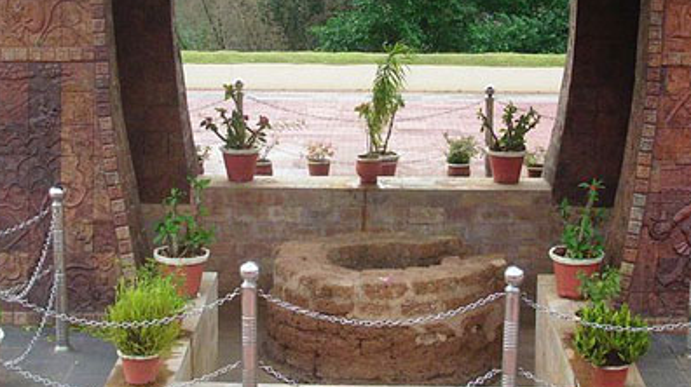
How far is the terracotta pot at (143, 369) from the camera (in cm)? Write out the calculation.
Edge pixels: (119, 363), (163, 363)
True size ≈ 26.0 cm
Size in pixels = 163 − 119 = 44 px
Focal length ≈ 1220 px
Distance = focal length × true size / size in pixels = 1220 × 26.0 / 44 = 720.9 cm
